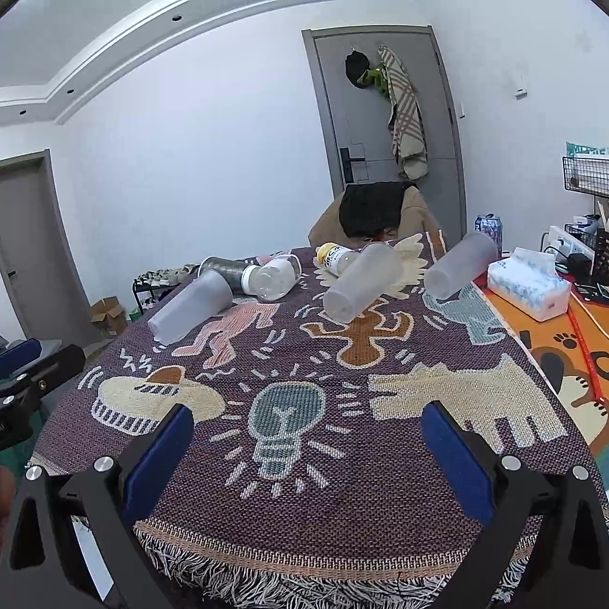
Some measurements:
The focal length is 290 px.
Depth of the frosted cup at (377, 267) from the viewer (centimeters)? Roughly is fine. approximately 46 cm
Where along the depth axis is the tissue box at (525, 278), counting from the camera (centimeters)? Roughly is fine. approximately 35 cm
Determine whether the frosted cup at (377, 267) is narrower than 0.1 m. yes
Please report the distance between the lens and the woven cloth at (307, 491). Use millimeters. approximately 198 mm
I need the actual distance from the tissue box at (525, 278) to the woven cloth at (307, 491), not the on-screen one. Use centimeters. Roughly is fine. approximately 43 cm
